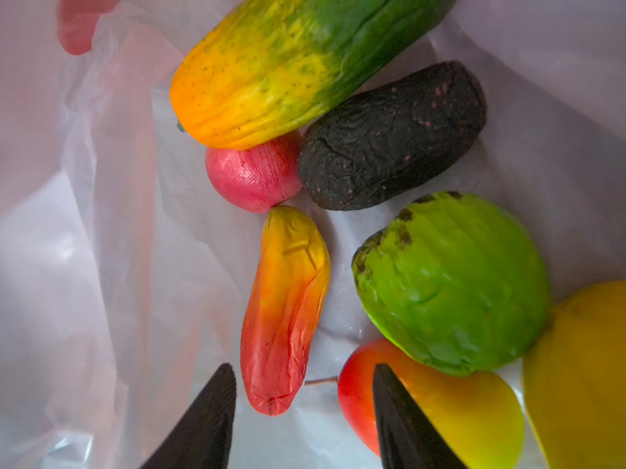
To line the apple up horizontally with the avocado in the image, which way should it slide, right or left?
Answer: Right.
Suppose the avocado gets towed away from the apple. Which side of the avocado is at the front, left or right?
Answer: Right.
